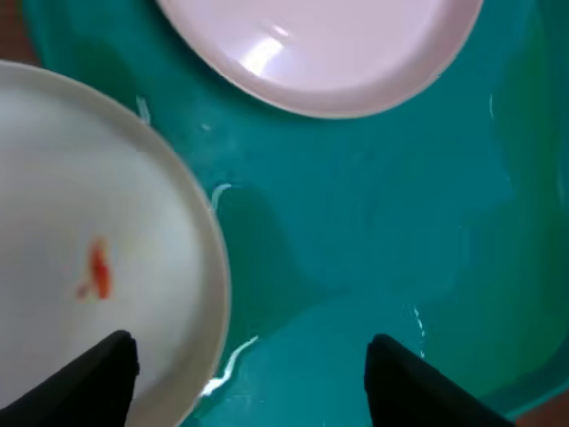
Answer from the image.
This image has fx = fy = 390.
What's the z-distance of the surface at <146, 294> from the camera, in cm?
18.0 centimeters
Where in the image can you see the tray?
<406, 237>
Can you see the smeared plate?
Yes
